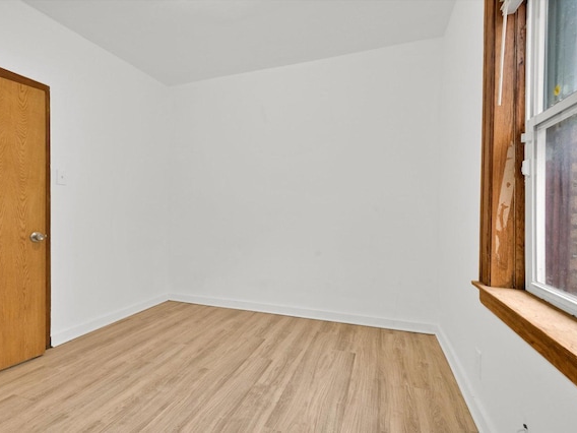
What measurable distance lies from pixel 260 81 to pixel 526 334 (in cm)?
319

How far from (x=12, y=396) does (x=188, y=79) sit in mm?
3310

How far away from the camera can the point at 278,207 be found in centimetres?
329

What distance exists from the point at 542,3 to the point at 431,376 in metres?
2.12

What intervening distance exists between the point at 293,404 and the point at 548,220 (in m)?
1.56

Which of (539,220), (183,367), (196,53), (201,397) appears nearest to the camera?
(539,220)

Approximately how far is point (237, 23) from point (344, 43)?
1.00m

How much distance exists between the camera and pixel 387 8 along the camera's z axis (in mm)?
2334

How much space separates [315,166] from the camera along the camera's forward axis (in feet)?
10.3

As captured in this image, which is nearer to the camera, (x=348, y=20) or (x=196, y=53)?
(x=348, y=20)

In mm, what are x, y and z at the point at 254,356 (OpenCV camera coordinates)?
(-265, 1074, 2294)

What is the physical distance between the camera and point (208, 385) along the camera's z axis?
6.21 ft

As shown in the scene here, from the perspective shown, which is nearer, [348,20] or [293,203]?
[348,20]

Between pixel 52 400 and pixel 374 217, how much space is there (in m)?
2.77

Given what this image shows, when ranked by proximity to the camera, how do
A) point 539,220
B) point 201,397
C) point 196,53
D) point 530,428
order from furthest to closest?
point 196,53 > point 201,397 > point 539,220 > point 530,428

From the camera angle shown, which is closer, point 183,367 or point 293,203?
point 183,367

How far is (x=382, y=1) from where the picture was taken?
88.7 inches

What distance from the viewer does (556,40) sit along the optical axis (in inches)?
47.6

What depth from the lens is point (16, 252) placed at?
212cm

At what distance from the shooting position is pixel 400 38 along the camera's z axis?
2.75 m

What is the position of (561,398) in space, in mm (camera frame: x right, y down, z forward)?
(784, 525, 887)

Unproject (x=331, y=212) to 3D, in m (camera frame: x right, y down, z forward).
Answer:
(0.44, -0.04, 3.10)

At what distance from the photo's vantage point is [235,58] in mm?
3095
